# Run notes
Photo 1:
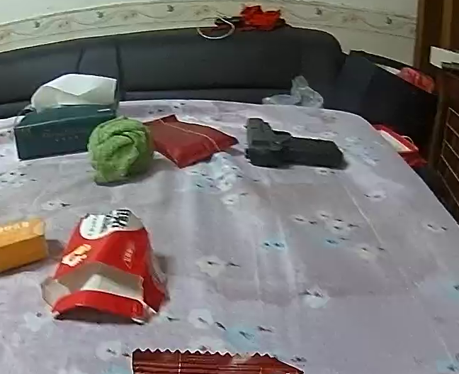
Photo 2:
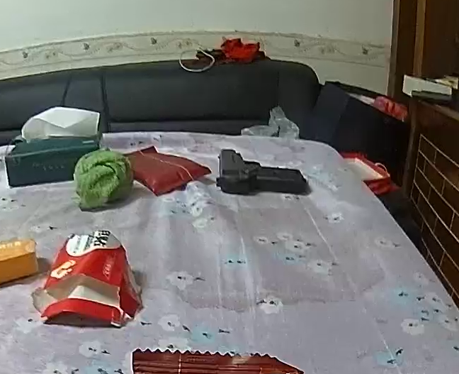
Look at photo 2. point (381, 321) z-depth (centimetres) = 30.5
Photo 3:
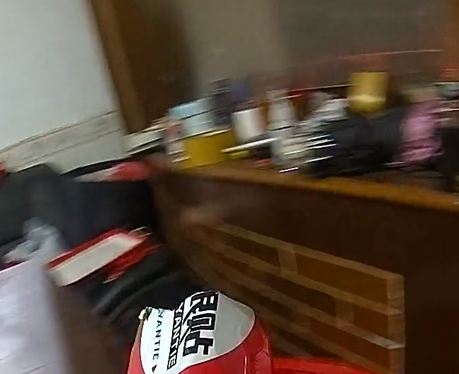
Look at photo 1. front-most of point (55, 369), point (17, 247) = point (55, 369)
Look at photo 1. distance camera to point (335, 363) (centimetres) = 22.5
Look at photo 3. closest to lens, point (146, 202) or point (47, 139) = point (146, 202)
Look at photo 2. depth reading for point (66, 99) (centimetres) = 160.6
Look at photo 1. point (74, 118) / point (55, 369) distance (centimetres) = 40.0
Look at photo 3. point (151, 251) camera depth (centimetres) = 125.1
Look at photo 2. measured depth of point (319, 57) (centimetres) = 180.2
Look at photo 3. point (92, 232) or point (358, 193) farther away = point (92, 232)
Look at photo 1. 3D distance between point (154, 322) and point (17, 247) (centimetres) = 13.0
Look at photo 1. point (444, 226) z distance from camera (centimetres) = 38.8
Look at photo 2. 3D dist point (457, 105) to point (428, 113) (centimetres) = 15.7
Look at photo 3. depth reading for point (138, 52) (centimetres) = 138.3
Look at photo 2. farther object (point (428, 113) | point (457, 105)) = point (428, 113)
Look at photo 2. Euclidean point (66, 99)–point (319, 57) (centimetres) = 104.2
